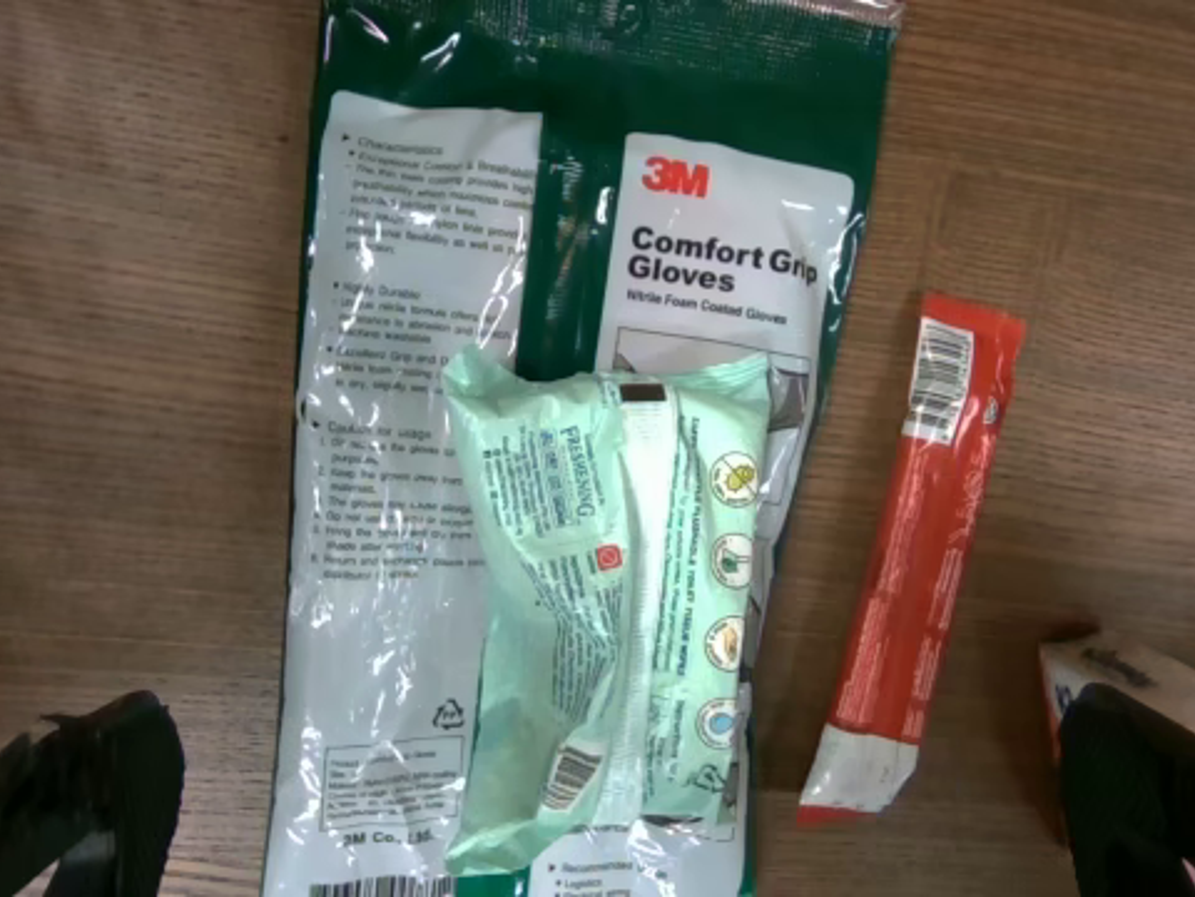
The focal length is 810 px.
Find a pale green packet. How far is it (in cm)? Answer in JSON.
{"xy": [606, 457], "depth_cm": 18.0}
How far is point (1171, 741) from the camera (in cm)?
7.6
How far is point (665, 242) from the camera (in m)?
0.200
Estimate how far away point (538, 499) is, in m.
0.177
